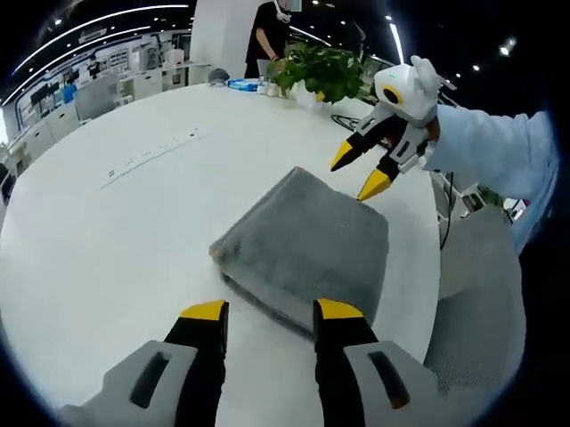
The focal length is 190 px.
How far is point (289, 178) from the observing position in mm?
248

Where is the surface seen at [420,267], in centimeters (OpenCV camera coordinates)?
(24.1, 8.5, 24.5)

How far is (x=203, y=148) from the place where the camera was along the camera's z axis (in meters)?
0.343

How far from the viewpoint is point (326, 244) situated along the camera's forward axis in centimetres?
18.5

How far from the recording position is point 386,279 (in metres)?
0.220

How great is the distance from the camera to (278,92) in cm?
69.2

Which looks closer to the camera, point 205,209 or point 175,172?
point 205,209

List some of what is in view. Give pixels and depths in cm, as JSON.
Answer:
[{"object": "white table", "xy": [116, 223], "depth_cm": 19.4}]

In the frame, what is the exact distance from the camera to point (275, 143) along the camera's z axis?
40.1 cm

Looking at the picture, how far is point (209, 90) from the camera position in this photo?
694 millimetres

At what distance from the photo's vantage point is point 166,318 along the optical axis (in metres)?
0.143

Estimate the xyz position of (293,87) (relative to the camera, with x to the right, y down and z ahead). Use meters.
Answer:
(0.065, -0.559, 0.677)

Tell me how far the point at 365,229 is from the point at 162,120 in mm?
568

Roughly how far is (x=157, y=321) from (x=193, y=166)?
0.251 meters

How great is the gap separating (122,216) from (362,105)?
1.580m

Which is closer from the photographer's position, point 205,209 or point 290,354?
point 290,354

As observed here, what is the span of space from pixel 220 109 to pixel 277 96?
1.113ft

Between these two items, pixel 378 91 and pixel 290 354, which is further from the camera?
pixel 378 91
